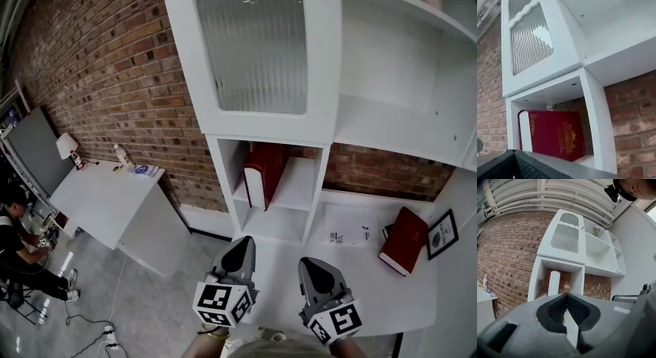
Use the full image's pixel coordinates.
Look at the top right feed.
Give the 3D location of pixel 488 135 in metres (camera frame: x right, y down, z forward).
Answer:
(-0.678, 0.442, 0.923)

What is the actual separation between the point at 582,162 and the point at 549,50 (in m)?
0.37

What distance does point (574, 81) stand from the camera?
1.084 ft

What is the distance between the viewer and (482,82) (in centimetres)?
115.3

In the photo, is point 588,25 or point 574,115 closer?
point 574,115

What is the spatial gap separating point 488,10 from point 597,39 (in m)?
1.40

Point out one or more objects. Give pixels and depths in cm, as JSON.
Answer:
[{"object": "red cover", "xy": [557, 134], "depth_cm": 36.6}]

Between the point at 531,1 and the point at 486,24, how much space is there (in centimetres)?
147.6

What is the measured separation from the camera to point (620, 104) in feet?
1.74

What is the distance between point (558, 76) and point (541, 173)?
27.0 cm

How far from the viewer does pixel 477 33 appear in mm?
1383

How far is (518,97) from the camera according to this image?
38.8 centimetres

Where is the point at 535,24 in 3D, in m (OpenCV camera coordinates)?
(-0.096, -0.230, 0.398)

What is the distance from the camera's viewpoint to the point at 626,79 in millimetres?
495

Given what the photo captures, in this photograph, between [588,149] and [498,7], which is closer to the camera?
[588,149]

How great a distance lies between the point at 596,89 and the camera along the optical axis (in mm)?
351

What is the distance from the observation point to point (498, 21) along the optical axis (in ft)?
4.07

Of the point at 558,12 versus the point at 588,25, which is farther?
the point at 588,25
